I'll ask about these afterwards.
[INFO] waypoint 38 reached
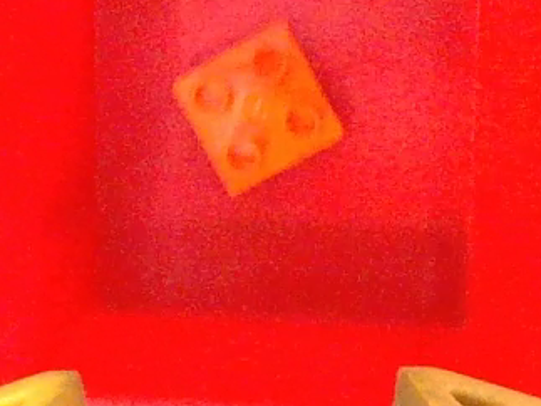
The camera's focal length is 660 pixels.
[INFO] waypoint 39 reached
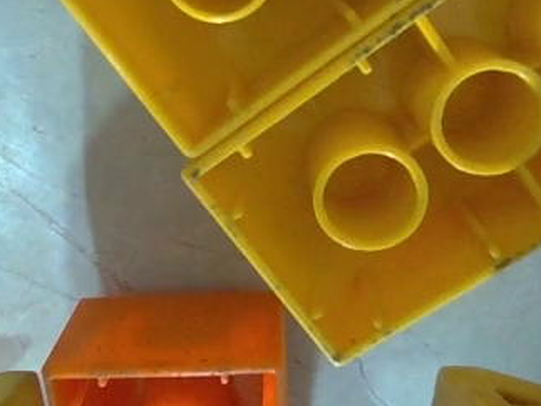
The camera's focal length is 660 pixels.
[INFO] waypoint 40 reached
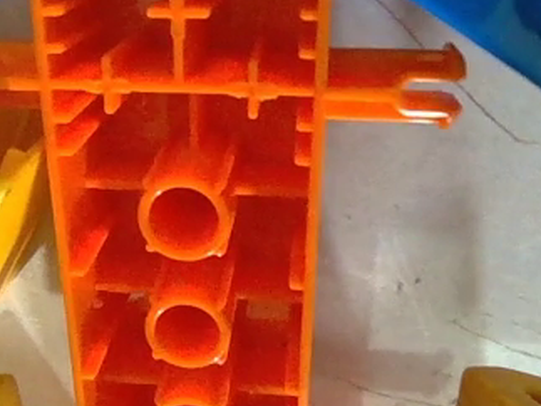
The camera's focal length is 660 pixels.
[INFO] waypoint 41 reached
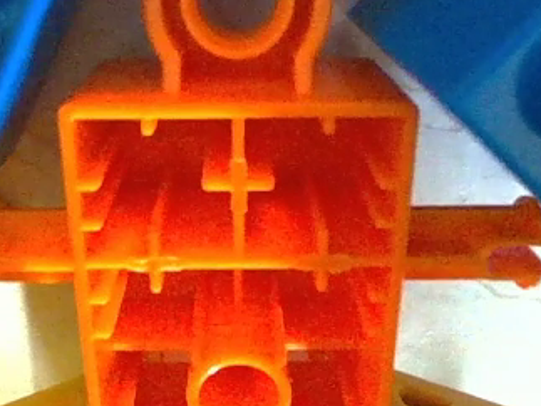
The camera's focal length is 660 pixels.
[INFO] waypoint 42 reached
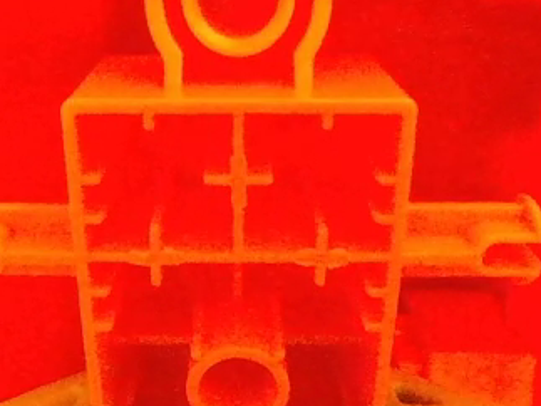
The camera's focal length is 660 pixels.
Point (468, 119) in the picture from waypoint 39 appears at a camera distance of 8.5 cm.
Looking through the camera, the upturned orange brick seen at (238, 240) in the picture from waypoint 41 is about 6.3 cm away.
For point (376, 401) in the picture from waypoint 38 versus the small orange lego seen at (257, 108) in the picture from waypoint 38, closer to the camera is point (376, 401) in the picture from waypoint 38.
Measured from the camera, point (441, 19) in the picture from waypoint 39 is 8.5 cm away.
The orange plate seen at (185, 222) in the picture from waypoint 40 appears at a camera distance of 7.9 cm.
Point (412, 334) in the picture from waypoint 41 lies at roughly 9.6 cm from the camera.
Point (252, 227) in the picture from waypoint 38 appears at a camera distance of 17.5 cm.
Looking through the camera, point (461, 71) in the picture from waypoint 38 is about 16.3 cm away.
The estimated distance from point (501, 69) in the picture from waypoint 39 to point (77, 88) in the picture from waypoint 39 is 5.8 cm.
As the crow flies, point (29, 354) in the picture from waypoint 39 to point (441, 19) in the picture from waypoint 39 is 8.5 cm.
